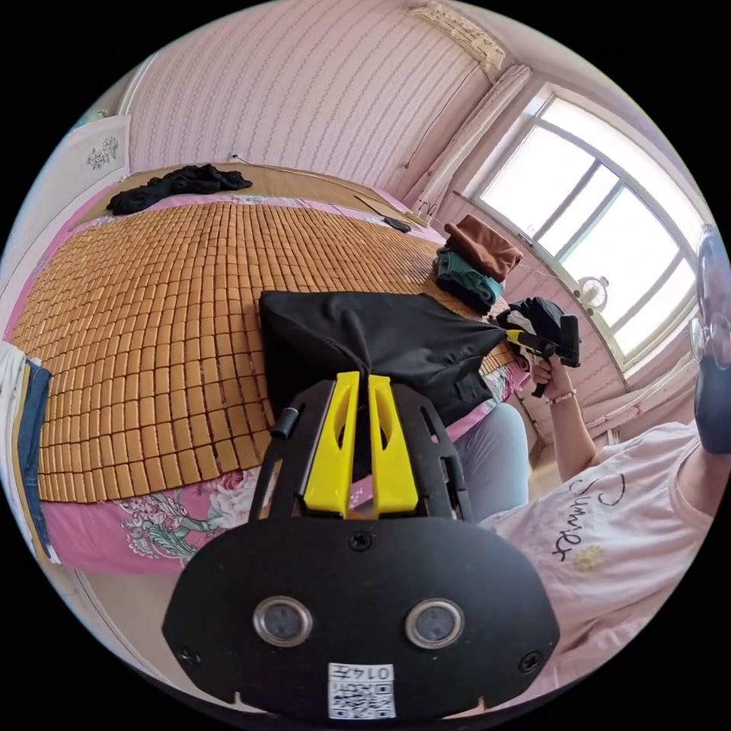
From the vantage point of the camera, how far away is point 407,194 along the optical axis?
1.806 meters

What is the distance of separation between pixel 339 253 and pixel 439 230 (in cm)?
143.9

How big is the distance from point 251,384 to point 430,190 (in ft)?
7.760

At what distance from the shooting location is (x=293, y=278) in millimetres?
445

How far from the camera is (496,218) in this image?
59.21 inches

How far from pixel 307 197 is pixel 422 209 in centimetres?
97.1

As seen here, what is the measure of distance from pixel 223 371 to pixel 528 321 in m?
0.937

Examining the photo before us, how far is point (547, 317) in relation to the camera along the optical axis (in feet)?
2.043

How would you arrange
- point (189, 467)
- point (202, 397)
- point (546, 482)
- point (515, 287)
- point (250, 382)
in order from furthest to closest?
point (515, 287)
point (546, 482)
point (250, 382)
point (202, 397)
point (189, 467)

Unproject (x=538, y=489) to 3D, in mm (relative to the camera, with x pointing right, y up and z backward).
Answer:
(1170, -803, -1056)

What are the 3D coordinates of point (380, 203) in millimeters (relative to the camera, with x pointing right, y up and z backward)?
(84, 1206, -1247)

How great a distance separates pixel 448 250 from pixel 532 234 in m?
1.545

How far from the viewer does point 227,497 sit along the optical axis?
193 mm

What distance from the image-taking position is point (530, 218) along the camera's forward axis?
130.5 cm

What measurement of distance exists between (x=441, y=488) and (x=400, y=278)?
69.6 centimetres

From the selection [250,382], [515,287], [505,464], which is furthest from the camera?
[515,287]

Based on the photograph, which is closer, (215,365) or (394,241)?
(215,365)

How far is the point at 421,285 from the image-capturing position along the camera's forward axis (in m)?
0.697

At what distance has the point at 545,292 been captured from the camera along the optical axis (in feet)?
4.223

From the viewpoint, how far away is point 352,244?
2.157 ft

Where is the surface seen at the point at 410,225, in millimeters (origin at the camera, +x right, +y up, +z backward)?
(276, 961, -1192)

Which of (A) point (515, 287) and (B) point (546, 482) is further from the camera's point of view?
(A) point (515, 287)
